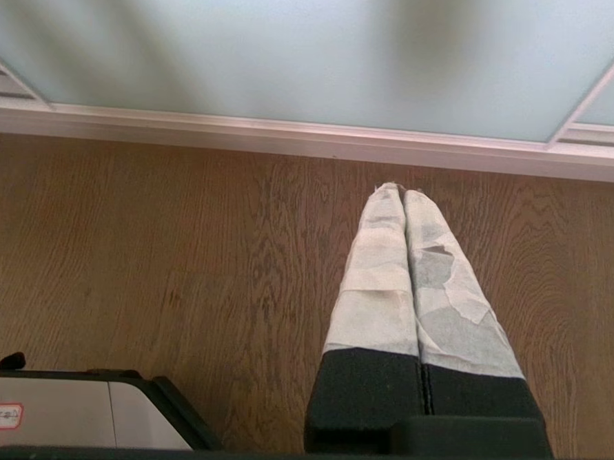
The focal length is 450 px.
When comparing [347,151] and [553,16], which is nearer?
[553,16]

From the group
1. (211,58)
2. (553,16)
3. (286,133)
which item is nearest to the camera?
(553,16)

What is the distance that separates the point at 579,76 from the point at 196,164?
630 mm

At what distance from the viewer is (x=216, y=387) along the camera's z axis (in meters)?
0.717

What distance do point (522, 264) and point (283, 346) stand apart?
43.6cm

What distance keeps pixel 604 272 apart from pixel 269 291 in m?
0.597

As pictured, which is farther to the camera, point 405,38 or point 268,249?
point 268,249

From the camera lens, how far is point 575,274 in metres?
0.741

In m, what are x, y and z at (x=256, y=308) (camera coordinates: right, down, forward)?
(-0.081, 0.130, 0.748)

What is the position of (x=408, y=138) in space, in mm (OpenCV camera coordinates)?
(174, -156, 742)

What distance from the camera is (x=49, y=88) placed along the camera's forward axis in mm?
757

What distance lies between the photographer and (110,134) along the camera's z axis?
84.1cm

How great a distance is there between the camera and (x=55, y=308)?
77.6 cm

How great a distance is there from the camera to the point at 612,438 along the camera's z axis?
2.182ft

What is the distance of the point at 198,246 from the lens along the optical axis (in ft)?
2.581

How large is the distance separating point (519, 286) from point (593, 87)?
34.7 centimetres

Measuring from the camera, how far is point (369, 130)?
747 millimetres

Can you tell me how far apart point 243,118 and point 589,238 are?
25.85 inches

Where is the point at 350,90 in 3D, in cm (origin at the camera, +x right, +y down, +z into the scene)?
(6.5, -20.3, 64.2)

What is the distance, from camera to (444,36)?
51.0 cm

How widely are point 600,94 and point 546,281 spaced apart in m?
0.329

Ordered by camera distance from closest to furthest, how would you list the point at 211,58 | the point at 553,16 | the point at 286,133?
the point at 553,16, the point at 211,58, the point at 286,133
